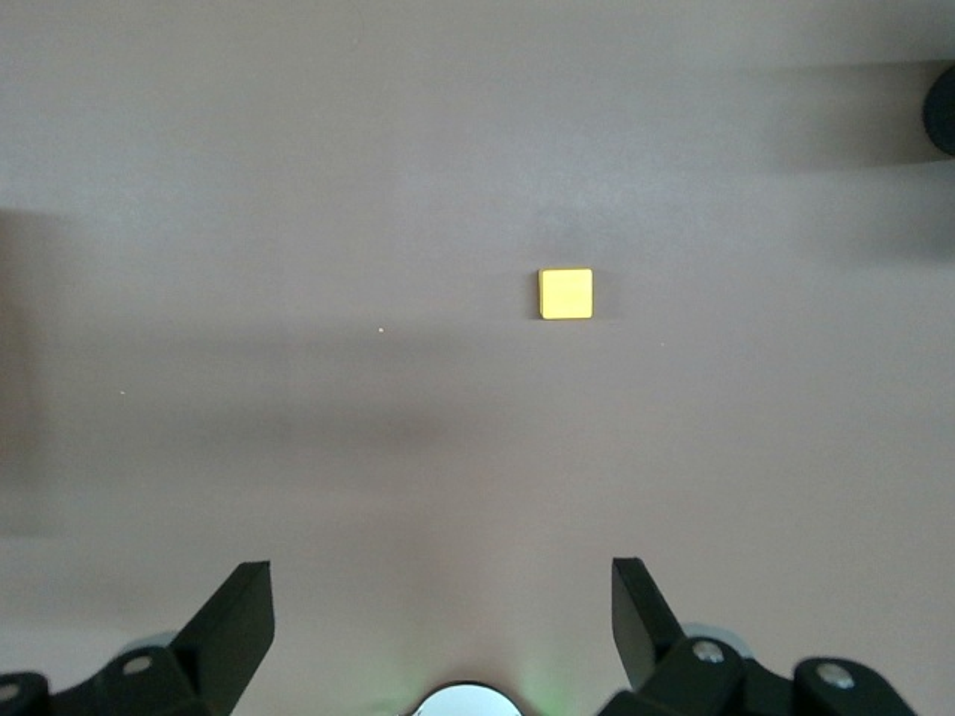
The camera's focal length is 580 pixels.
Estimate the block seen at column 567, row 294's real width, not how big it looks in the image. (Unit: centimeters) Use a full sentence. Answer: To fit around the block seen at column 567, row 294, the fingers should spread 5.7 centimeters.
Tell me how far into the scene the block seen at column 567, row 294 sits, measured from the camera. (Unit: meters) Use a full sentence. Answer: The camera sees the block seen at column 567, row 294 at a depth of 0.584 meters.
